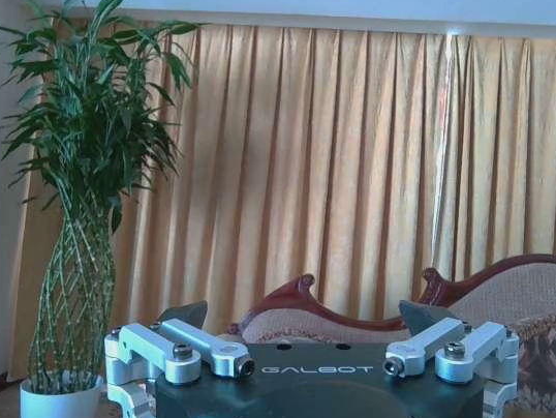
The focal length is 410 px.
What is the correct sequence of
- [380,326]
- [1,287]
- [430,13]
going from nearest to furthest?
1. [380,326]
2. [430,13]
3. [1,287]

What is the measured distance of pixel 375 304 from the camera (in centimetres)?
238.0

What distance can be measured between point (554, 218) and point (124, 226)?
2567 millimetres

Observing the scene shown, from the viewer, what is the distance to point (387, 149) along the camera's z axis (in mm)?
2429

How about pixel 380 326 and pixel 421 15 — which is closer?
pixel 380 326

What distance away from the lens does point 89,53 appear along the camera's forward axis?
1842 millimetres

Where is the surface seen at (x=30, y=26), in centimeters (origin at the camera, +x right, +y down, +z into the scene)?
(-148.6, -109.7, 246.3)

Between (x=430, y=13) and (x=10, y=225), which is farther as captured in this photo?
(x=10, y=225)

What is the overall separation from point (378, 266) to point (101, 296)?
58.92 inches

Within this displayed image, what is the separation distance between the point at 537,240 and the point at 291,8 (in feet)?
6.326

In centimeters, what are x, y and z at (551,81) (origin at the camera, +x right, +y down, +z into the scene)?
(164.1, -76.7, 240.9)

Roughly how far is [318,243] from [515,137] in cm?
133.4

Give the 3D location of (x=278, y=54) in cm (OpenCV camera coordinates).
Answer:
(0.5, -96.1, 254.1)

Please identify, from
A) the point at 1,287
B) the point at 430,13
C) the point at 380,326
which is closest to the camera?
the point at 380,326

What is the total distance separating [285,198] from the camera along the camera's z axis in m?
2.473

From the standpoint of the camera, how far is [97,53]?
1971 mm

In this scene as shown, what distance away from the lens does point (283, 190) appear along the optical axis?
2.478 metres

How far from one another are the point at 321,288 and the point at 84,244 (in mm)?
1301

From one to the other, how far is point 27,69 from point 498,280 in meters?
2.389

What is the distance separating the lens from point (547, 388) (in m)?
1.448

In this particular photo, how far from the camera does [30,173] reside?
2.568 m

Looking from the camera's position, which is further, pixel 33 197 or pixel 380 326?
pixel 33 197

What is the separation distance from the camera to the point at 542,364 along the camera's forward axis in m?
1.481
